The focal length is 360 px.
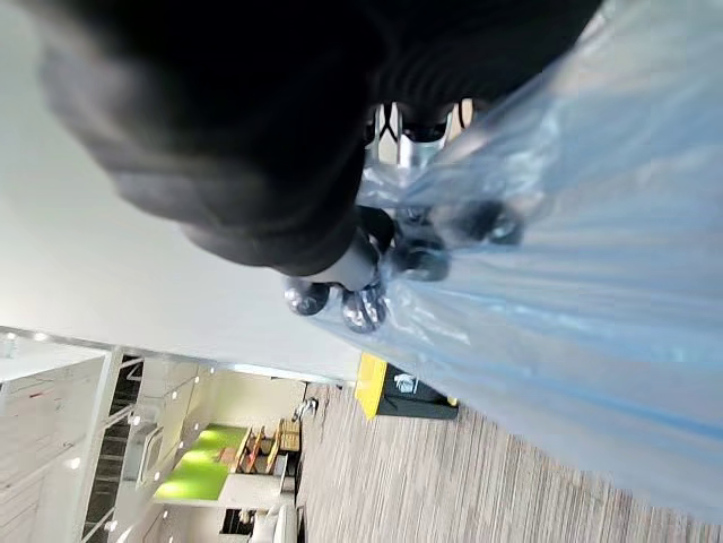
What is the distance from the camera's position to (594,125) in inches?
6.55

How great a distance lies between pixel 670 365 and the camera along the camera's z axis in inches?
4.02

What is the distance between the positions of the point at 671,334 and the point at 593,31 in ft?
0.48

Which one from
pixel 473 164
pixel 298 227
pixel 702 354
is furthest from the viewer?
pixel 473 164

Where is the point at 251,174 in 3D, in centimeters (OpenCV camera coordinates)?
(-1.3, -1.5, 4.8)

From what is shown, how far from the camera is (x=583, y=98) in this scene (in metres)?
0.16

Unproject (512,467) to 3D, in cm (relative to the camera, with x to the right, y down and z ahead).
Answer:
(46.3, 49.9, 99.7)

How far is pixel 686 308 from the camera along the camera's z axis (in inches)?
5.36

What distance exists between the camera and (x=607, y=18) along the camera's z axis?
0.543 ft

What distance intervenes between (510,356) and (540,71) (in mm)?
80

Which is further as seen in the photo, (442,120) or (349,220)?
(442,120)

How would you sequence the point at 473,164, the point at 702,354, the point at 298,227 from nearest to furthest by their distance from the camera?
the point at 298,227, the point at 702,354, the point at 473,164

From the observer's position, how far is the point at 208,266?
151.6 centimetres

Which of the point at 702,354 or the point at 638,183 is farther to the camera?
the point at 638,183

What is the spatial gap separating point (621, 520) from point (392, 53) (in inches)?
38.20

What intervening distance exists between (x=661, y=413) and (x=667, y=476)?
3.1 cm

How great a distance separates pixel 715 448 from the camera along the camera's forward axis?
0.10 metres

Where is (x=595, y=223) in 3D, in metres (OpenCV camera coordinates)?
(0.112, -0.029, 0.160)

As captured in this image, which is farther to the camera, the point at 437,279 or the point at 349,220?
the point at 437,279

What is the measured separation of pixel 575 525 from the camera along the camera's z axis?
2.576ft

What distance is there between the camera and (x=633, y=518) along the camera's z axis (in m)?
0.68

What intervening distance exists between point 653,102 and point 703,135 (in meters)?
0.03
